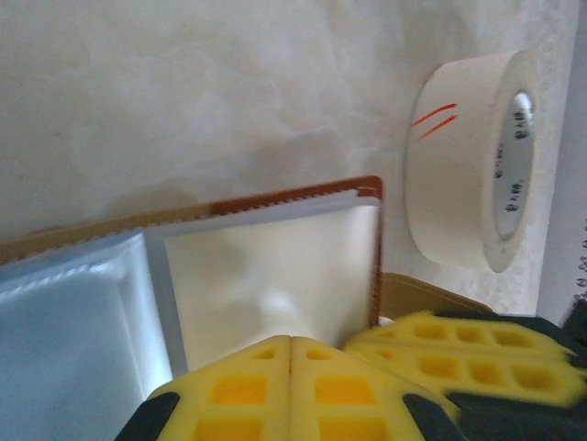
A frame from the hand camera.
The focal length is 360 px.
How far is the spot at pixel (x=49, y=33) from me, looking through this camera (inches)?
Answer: 2.7 inches
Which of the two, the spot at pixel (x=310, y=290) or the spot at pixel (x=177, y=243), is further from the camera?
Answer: The spot at pixel (x=310, y=290)
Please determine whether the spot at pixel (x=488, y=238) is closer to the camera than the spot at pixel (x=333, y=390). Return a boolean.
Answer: False
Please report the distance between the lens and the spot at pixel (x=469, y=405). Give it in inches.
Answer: 3.3 inches
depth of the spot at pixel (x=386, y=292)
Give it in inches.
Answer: 5.9 inches
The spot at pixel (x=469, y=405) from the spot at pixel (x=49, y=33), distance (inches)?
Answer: 4.8 inches
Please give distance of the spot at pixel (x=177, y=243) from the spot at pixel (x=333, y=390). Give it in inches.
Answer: 1.9 inches
